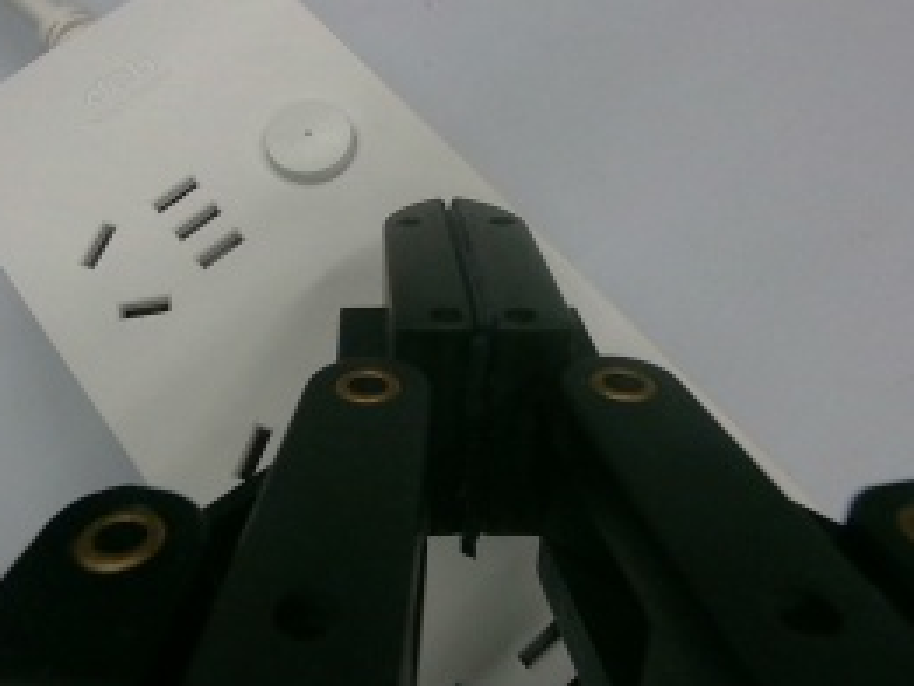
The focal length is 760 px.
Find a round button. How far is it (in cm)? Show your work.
Pixel: (309, 141)
Opposite edges: (264, 140), (355, 140)
Size in the image = 355 - 264 = 91 px
Physical size: about 1.5 cm
Distance from the camera = focal length * physical size / size in the image = 760 * 1.5 / 91 = 12.5 cm
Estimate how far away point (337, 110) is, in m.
0.124
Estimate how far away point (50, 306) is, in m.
0.115
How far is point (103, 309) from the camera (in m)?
0.114
